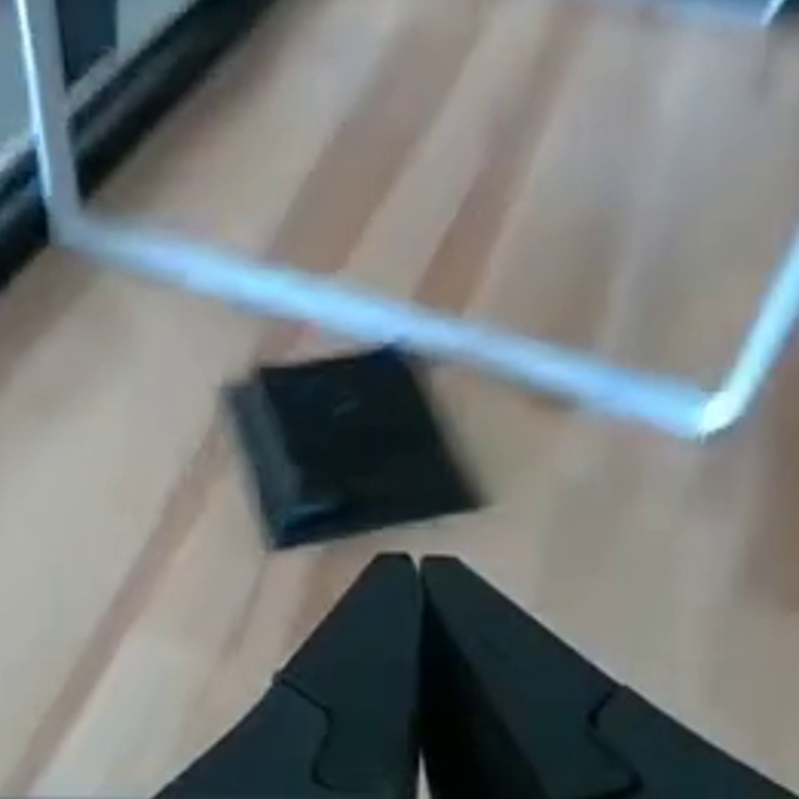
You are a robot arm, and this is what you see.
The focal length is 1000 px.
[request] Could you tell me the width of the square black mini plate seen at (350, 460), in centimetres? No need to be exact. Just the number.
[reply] 5
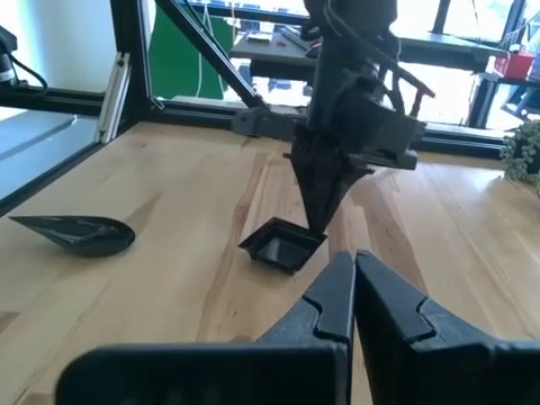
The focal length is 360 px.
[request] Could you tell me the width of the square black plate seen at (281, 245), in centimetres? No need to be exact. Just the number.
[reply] 6
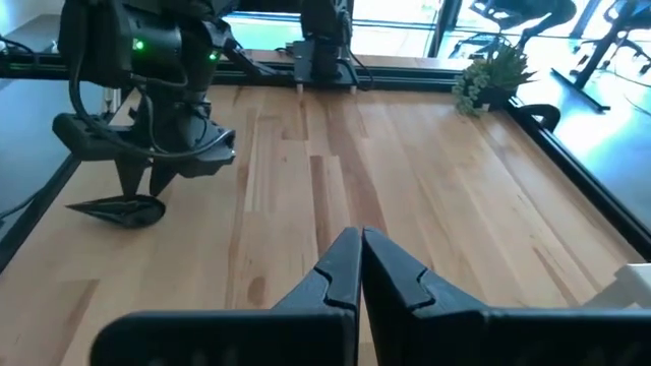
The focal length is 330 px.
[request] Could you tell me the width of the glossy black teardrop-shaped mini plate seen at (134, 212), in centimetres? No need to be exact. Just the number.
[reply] 4
